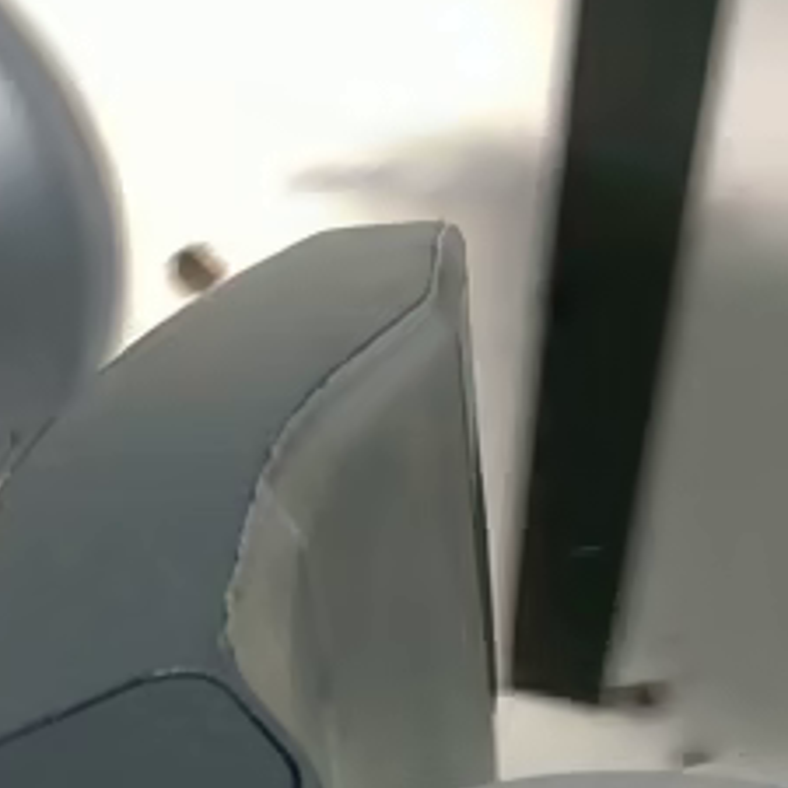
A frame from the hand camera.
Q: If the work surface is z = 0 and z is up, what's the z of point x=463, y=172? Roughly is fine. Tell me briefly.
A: It's 0 cm up.
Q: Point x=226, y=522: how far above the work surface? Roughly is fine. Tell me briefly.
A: It's 11 cm up.
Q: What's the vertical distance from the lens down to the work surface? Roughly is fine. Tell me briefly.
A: The camera is at 17 cm.
